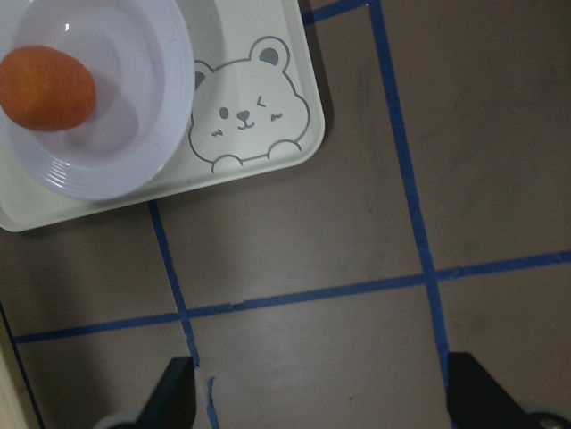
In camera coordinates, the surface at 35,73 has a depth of 326 millimetres.
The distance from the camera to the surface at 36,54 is 331 millimetres.
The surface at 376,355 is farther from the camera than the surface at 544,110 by 72 millimetres.
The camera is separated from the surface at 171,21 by 349 millimetres.
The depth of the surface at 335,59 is 338 millimetres.
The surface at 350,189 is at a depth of 358 millimetres.
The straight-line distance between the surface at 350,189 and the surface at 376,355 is 157 millimetres.
